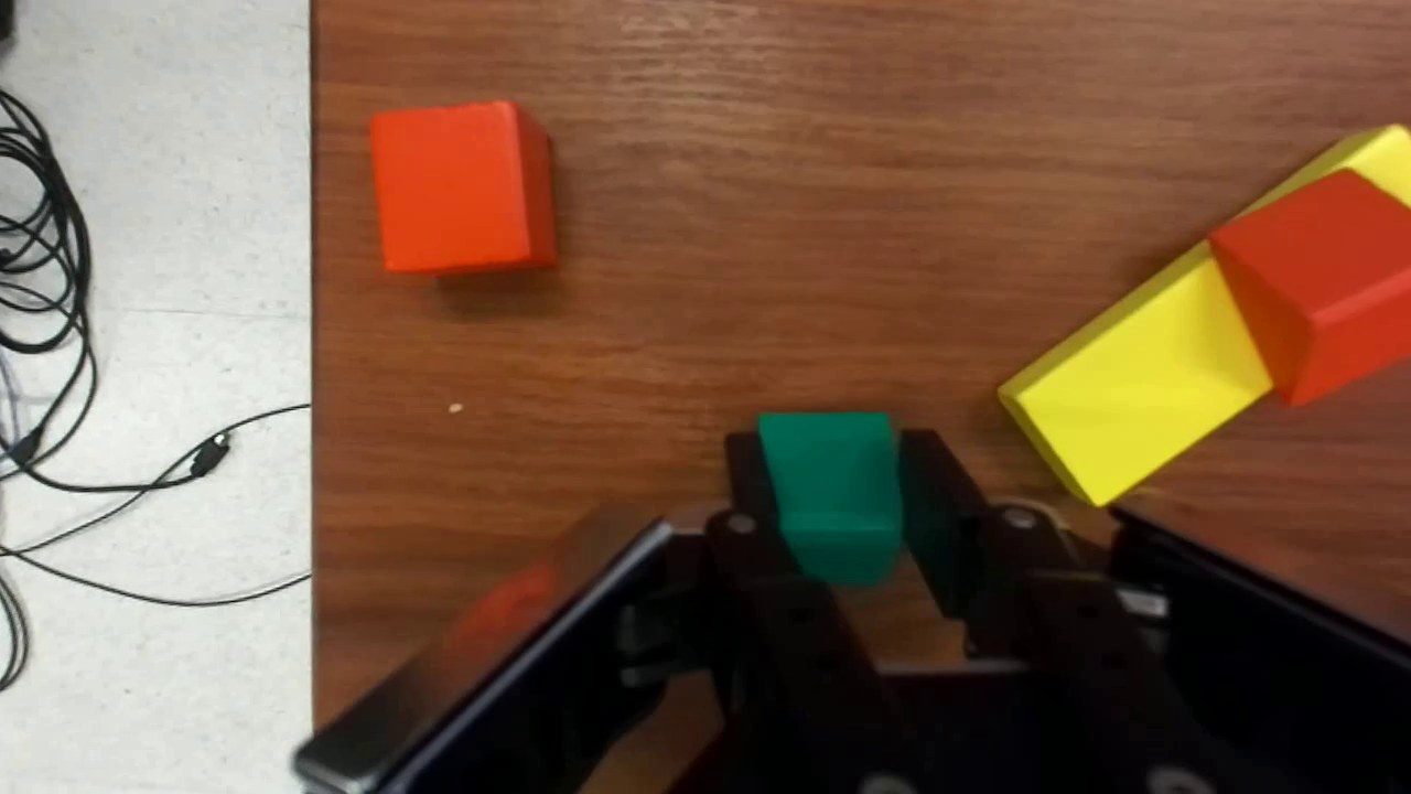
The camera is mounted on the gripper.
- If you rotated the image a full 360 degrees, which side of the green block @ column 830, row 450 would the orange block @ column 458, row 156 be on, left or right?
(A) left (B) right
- A
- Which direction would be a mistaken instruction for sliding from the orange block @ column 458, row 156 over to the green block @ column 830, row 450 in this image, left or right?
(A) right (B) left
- B
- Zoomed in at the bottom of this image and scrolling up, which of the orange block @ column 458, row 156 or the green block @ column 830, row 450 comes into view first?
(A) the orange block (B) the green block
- B
